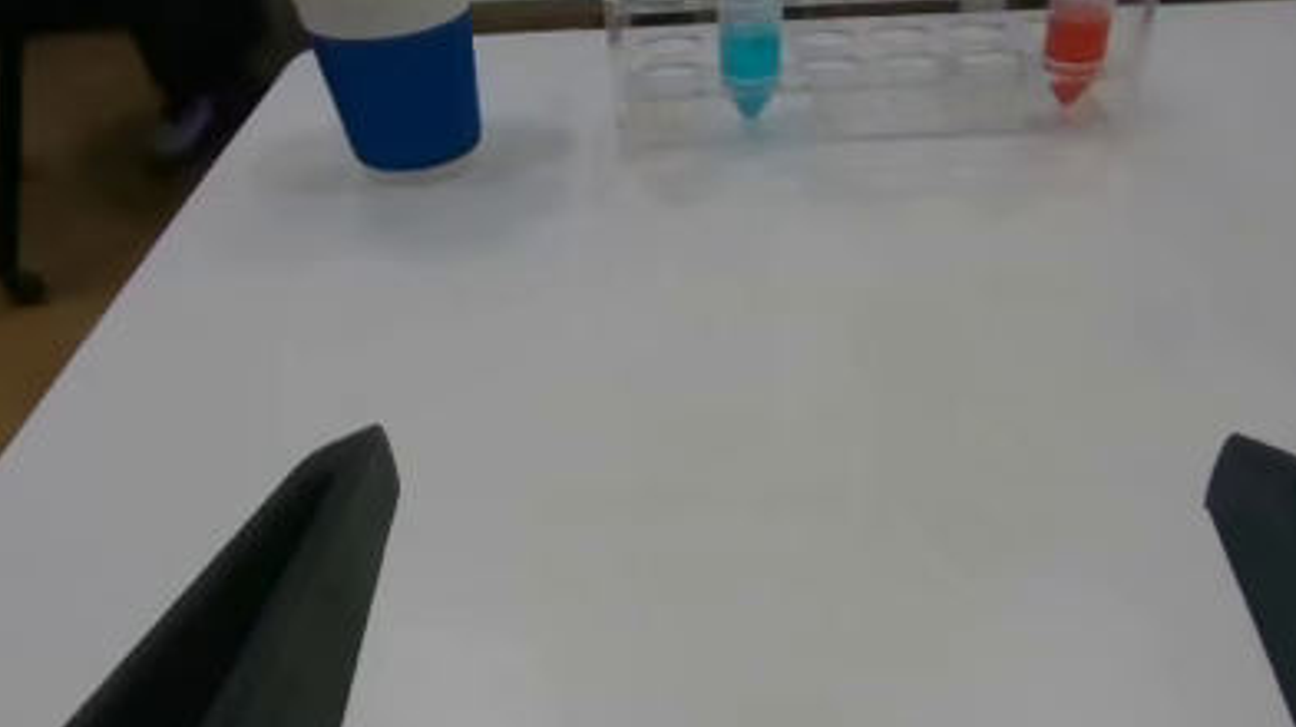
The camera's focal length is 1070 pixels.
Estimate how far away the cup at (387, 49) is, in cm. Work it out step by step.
Actual size ≈ 6.2 cm
Edges: (318, 55), (470, 44)
Apparent size = √((470 - 318)² + (55 - 44)²) = 152 px
Depth = focal length · actual size / apparent size = 1070 · 6.2 / 152 = 43.6 cm
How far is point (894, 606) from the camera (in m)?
0.291
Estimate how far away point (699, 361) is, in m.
0.374
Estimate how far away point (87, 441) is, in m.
0.356
